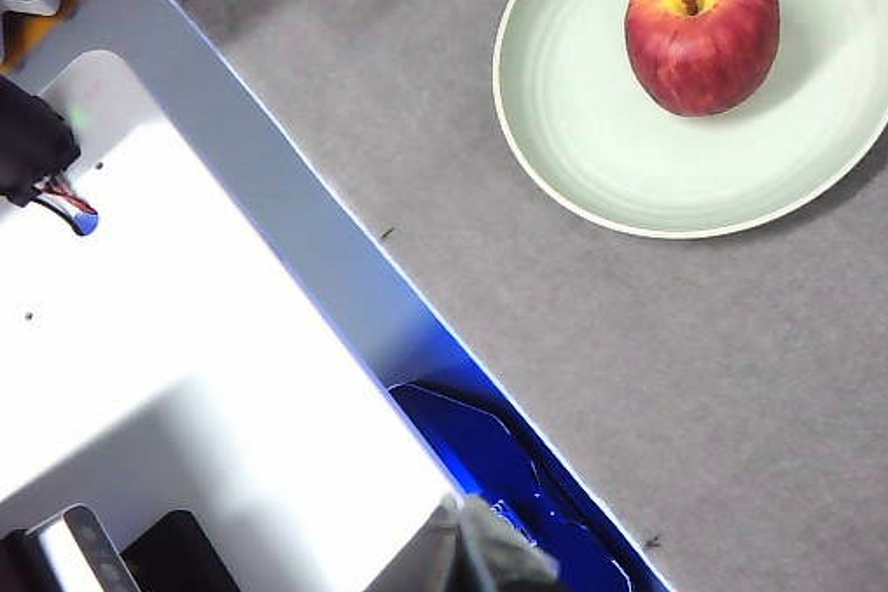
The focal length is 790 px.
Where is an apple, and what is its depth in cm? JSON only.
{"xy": [701, 32], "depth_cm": 34.7}
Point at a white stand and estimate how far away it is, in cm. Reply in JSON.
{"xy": [152, 407], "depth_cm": 46.1}
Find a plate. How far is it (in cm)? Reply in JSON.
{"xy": [588, 128], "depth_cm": 42.6}
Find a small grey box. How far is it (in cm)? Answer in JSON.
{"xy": [95, 587], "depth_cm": 32.2}
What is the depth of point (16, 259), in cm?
50.6
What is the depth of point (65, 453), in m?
0.47
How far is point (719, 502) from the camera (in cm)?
37.6
